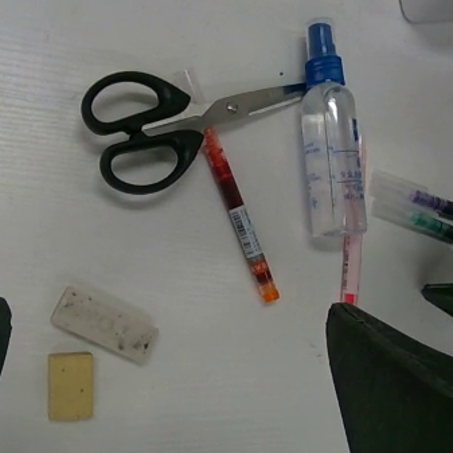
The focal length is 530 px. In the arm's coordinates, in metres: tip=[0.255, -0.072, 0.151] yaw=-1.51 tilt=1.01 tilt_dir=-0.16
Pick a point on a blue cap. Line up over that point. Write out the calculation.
Blue cap: at (324, 67)
Spot straight below the gripper: (88, 305)
Error right in the image ≈ 0.132 m
Error up in the image ≈ 0.139 m
Image right, in the arm's axes = (cos(yaw), sin(yaw)) = (cos(-1.51), sin(-1.51)) = (0.061, -0.998)
Image up, in the arm's axes = (-sin(yaw), cos(yaw)) = (0.998, 0.061)
Move = error right · image right + error up · image up = 0.132 · (0.061, -0.998) + 0.139 · (0.998, 0.061) = (0.147, -0.123) m
New position = tip + move = (0.255, -0.072) + (0.147, -0.123) = (0.402, -0.195) m
Distance to move = √(0.147² + (-0.123)²) = 0.192 m
Lined up to begin with (within 0.02 m)? 0.192 ≥ 0.02, so no
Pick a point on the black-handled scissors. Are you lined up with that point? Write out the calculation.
Black-handled scissors: at (143, 141)
Spot straight below the gripper: (88, 305)
Error right in the image ≈ 0.024 m
Error up in the image ≈ 0.085 m
Image right, in the arm's axes = (cos(yaw), sin(yaw)) = (cos(-1.51), sin(-1.51)) = (0.061, -0.998)
Image up, in the arm's axes = (-sin(yaw), cos(yaw)) = (0.998, 0.061)
Move = error right · image right + error up · image up = 0.024 · (0.061, -0.998) + 0.085 · (0.998, 0.061) = (0.086, -0.019) m
New position = tip + move = (0.255, -0.072) + (0.086, -0.019) = (0.341, -0.091) m
Distance to move = √(0.086² + (-0.019)²) = 0.088 m
Lined up (within 0.02 m)? 0.088 ≥ 0.02, so no
